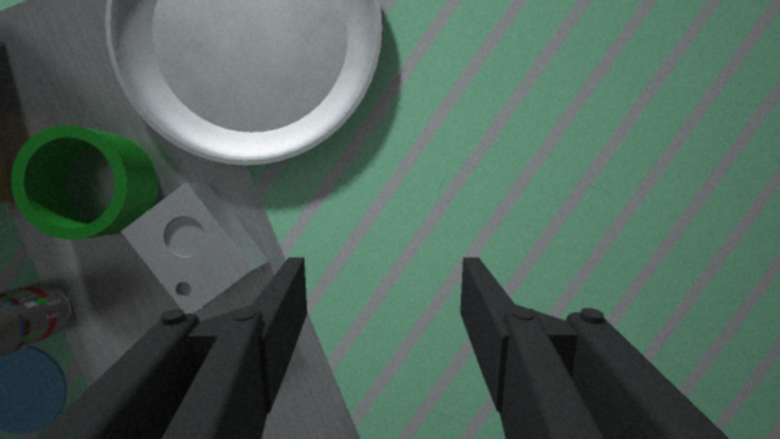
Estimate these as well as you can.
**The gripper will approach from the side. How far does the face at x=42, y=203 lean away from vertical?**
0 deg

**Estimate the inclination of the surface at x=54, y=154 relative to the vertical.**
0 deg

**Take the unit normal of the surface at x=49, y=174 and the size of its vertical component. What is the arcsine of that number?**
0 deg

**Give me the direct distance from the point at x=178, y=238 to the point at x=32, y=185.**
135 mm

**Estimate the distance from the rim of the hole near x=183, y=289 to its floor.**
7 mm

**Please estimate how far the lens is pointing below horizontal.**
87 deg

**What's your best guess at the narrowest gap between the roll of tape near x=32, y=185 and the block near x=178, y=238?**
11 mm

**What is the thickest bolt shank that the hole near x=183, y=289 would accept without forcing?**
13 mm

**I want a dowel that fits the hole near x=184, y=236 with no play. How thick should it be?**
35 mm

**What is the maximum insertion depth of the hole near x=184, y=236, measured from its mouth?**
4 mm

